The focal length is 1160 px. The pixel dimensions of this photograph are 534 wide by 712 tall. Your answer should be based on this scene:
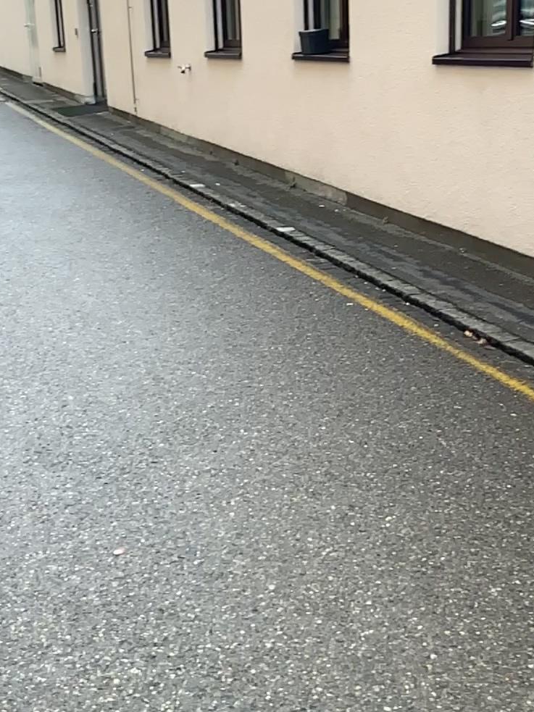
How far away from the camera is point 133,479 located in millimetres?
3932

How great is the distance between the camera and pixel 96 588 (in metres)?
3.20

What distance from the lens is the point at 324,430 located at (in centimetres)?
439

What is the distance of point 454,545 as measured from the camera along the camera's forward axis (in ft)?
11.4

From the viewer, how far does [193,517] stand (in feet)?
11.9

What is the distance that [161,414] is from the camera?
4.54 metres

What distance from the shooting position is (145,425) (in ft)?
14.5

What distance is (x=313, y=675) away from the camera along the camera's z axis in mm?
2777

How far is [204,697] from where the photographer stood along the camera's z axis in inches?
106
